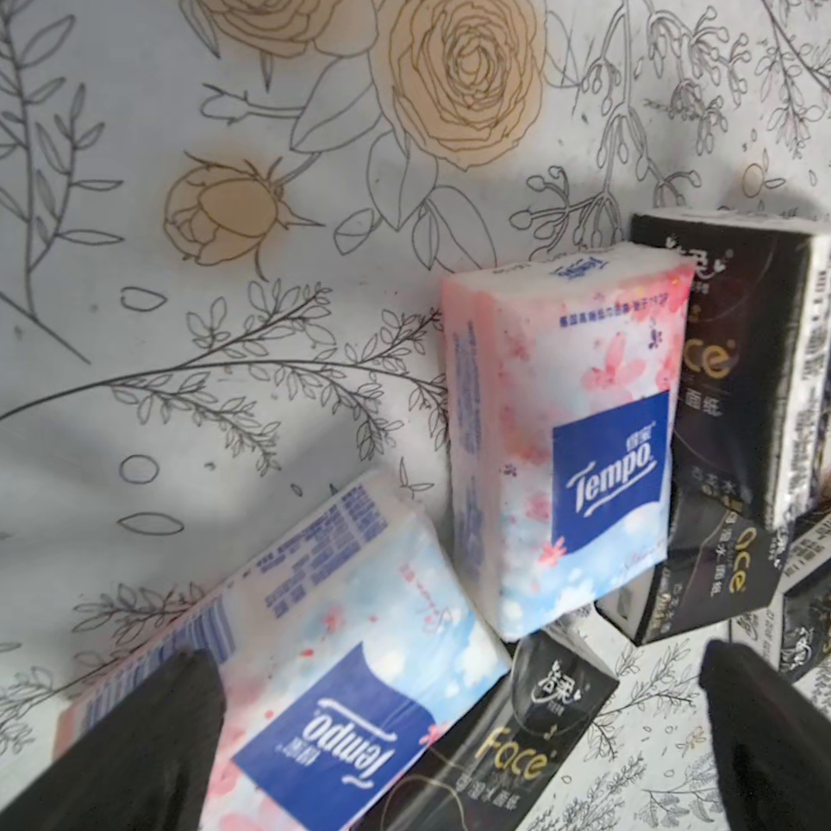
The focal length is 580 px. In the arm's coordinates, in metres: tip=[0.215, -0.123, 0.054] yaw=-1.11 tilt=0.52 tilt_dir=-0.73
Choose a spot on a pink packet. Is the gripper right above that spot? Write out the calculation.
Pink packet: at (355, 679)
Where the gripper would land: (401, 595)
Offset right in the picture ≈ -0.011 m
Offset up in the picture ≈ -0.013 m
Picture right, in the arm's axes = (cos(yaw), sin(yaw)) = (cos(-1.11), sin(-1.11)) = (0.445, -0.896)
Picture up, in the arm's axes = (-sin(yaw), cos(yaw)) = (0.896, 0.445)
Move = offset right * picture right + offset up * picture up = -0.011 * (0.445, -0.896) + (-0.013) * (0.896, 0.445) = (-0.017, 0.004) m
New position = tip + move = (0.215, -0.123) + (-0.017, 0.004) = (0.198, -0.119) m
Length of the move = sqrt((-0.017)^2 + 0.004^2) = 0.017 m
Lined up (within 0.02 m)? 0.017 < 0.02, so yes
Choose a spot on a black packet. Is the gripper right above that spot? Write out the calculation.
Black packet: at (508, 753)
Where the gripper would land: (401, 595)
Offset right in the picture ≈ 0.030 m
Offset up in the picture ≈ -0.057 m
Picture right, in the arm's axes = (cos(yaw), sin(yaw)) = (cos(-1.11), sin(-1.11)) = (0.445, -0.896)
Picture up, in the arm's axes = (-sin(yaw), cos(yaw)) = (0.896, 0.445)
Move = offset right * picture right + offset up * picture up = 0.030 * (0.445, -0.896) + (-0.057) * (0.896, 0.445) = (-0.038, -0.052) m
New position = tip + move = (0.215, -0.123) + (-0.038, -0.052) = (0.177, -0.175) m
Length of the move = sqrt((-0.038)^2 + (-0.052)^2) = 0.064 m
Lined up (within 0.02 m)? 0.064 >= 0.02, so no
